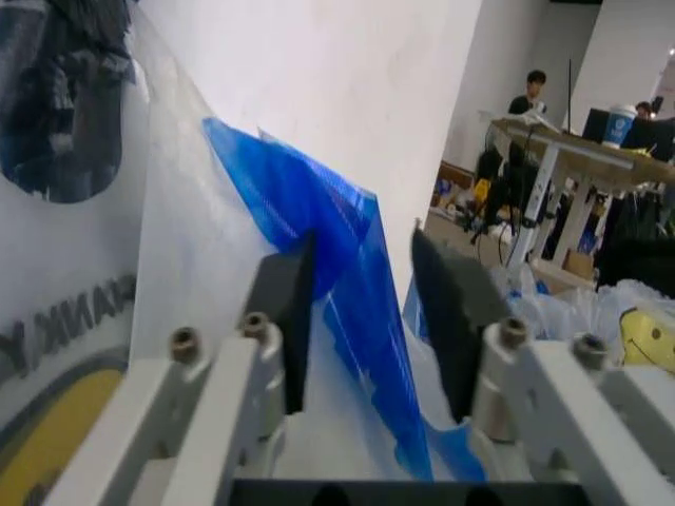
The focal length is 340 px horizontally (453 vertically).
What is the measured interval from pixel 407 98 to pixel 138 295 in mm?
351

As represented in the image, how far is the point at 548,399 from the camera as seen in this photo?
6.5cm

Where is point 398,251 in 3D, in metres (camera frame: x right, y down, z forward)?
(0.098, -0.006, 0.544)

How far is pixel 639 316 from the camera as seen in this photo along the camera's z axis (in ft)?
2.075

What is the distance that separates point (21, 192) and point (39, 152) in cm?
1.5

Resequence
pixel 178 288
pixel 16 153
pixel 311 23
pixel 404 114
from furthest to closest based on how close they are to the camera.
pixel 404 114, pixel 311 23, pixel 178 288, pixel 16 153

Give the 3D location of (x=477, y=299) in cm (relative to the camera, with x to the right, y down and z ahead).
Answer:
(3.9, 0.9, 9.4)

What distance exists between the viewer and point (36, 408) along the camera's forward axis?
0.531 feet

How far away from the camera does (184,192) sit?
0.227 metres

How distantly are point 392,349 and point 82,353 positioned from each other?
0.171 meters

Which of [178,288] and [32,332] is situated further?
[178,288]

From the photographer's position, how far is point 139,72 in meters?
0.199

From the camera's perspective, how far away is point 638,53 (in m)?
3.867

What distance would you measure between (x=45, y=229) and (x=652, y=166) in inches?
70.20

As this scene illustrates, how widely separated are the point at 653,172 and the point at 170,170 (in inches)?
70.48

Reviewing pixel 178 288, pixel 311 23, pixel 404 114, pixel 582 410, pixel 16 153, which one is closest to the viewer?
pixel 582 410

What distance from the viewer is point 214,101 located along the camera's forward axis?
0.805ft

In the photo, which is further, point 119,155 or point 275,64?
point 275,64

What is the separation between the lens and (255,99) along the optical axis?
27.0 cm

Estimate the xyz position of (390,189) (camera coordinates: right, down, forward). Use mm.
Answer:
(75, -69, 469)

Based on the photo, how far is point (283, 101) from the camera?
0.291m

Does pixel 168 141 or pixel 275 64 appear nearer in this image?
pixel 168 141

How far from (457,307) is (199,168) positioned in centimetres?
19.4
